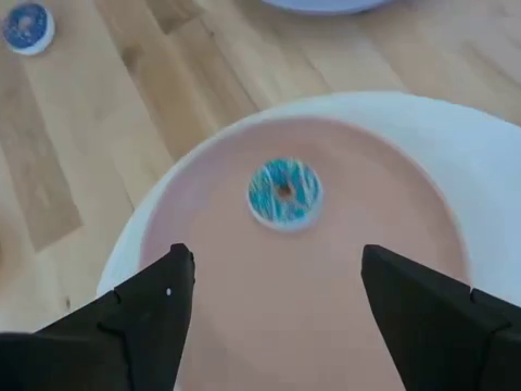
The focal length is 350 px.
- In a Cartesian frame with y pointing up over the image, would subtracting the y of the mini blue donut @ (28, 23) from the y of the mini teal donut @ (286, 191) give a positive or negative number?
- negative
- From the camera's own point of view, is the mini blue donut @ (28, 23) toward its left or right?
- left
- Splitting the image down the middle, would the right piece hold more or less of the mini blue donut @ (28, 23) than the left piece?
- less
